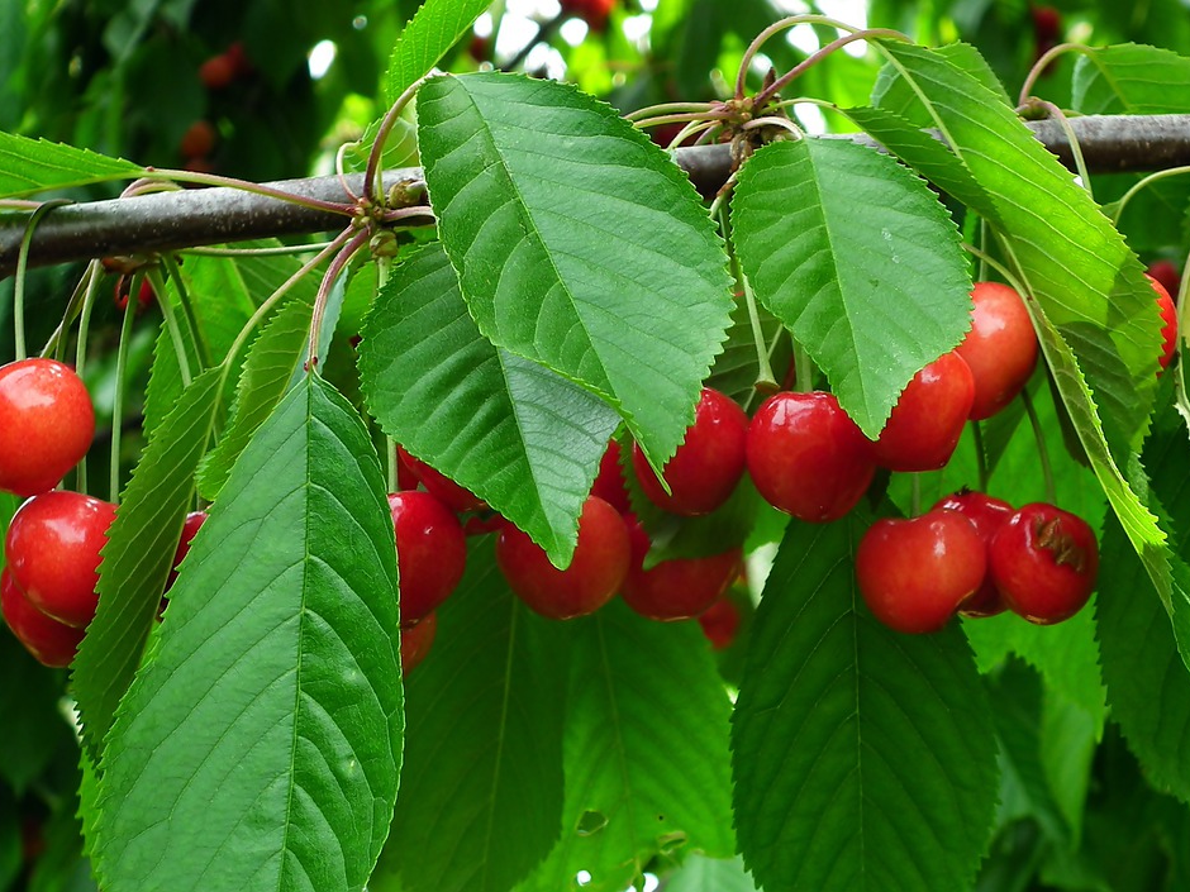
To grasp the cherry at (58, 552), the gripper must open about 2.1 cm.
Measured across, the green leaf at (577, 243) comes to 3.6 cm.
The camera sees the drooping leaf at (142, 557) at a depth of 34.7 cm.
